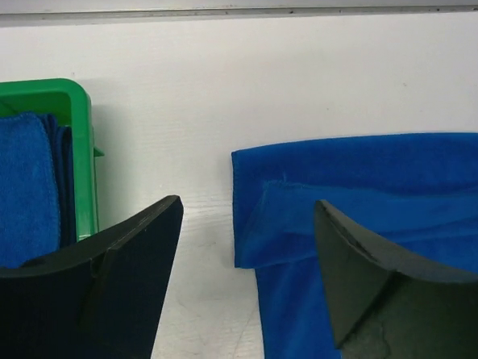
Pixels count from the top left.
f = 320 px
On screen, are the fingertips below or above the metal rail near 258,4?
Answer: Below.
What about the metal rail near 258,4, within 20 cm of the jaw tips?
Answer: No.
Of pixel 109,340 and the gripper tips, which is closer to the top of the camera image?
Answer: The gripper tips.
